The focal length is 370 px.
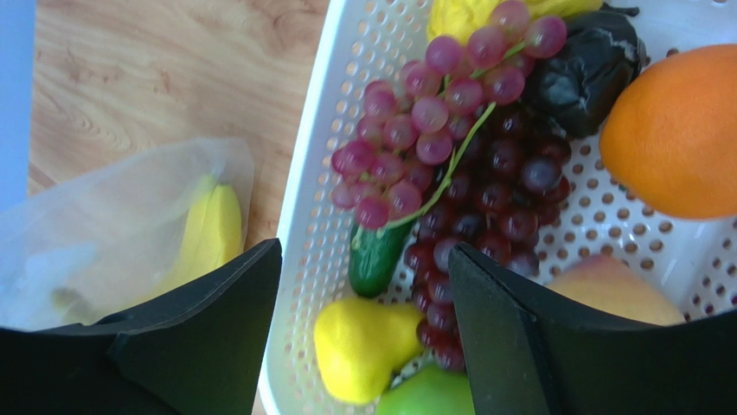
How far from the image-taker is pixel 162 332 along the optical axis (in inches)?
2.54

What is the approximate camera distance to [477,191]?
203 millimetres

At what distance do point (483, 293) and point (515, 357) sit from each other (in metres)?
0.023

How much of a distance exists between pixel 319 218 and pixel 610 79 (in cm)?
17.7

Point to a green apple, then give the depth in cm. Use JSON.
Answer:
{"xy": [427, 393], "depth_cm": 22.2}

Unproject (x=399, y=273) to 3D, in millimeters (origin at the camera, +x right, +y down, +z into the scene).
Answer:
(27, 53, 287)

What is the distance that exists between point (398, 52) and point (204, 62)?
0.229m

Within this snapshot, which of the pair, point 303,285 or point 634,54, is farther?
point 303,285

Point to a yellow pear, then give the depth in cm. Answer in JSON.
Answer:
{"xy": [363, 347], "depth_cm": 24.1}

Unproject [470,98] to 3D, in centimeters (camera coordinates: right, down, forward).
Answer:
(5.1, -5.1, 17.8)

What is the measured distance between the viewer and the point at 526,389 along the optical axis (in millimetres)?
77

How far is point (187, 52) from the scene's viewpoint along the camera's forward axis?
38.1cm

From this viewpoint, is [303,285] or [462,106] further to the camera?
[303,285]

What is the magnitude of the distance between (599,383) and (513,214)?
14.8cm

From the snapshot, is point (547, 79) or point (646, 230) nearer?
point (547, 79)

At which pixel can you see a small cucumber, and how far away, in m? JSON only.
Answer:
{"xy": [375, 254], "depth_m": 0.258}

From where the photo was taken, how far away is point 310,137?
0.218 m

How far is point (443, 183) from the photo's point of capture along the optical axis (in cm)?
20.1

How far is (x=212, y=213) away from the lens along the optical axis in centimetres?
34.8

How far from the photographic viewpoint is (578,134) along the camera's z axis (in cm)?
19.2
